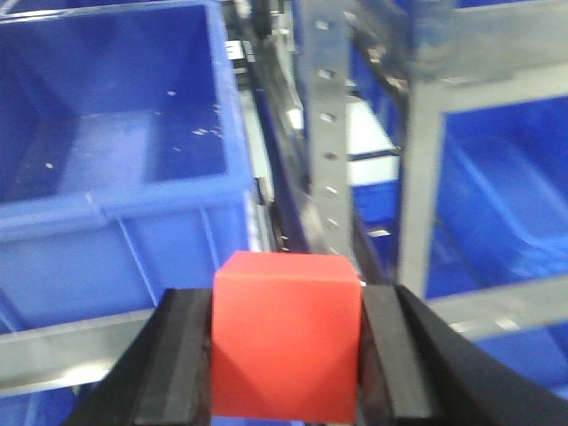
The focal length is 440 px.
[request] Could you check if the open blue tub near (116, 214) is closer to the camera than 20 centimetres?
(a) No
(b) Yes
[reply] a
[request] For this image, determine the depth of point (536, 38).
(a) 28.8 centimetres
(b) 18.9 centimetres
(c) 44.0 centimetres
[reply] c
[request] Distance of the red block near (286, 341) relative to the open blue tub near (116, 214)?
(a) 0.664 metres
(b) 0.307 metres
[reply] b
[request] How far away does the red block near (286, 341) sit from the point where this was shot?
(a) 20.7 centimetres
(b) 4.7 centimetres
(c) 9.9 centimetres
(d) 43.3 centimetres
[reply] c
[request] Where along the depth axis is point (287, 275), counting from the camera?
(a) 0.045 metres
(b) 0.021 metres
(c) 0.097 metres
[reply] c
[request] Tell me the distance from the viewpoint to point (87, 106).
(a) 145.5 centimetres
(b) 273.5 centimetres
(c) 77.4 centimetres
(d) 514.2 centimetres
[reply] c
